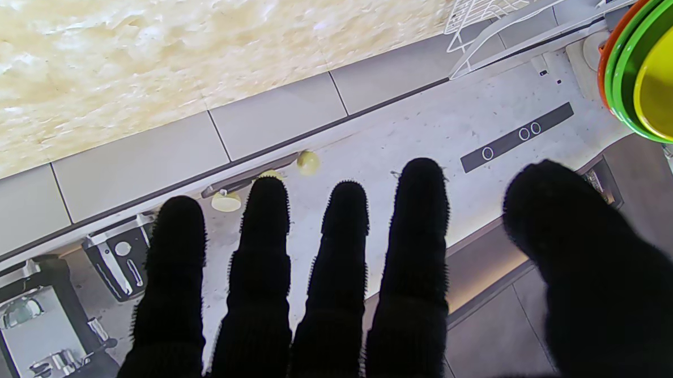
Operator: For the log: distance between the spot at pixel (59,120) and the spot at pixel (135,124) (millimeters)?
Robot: 100
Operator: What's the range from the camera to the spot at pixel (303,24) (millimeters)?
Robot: 345
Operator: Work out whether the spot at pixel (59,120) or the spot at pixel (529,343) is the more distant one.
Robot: spot at pixel (529,343)
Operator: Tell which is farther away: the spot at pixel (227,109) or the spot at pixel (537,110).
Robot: spot at pixel (537,110)
